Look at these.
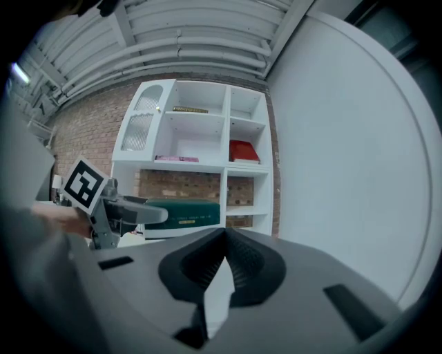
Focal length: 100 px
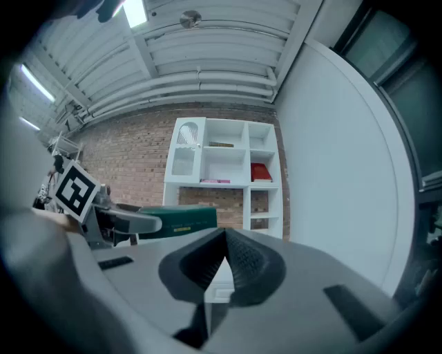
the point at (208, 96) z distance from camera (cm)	133.5
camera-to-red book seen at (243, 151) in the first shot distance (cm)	71.0
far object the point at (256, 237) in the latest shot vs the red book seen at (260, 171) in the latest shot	red book seen at (260, 171) in the latest shot
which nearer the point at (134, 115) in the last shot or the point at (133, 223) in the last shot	point at (133, 223) in the last shot
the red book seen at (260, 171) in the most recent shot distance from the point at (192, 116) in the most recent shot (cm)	118.7
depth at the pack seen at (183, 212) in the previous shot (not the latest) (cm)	18.2
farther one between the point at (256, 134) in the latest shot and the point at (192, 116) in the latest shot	point at (192, 116) in the latest shot
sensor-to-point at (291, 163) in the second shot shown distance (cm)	114.7
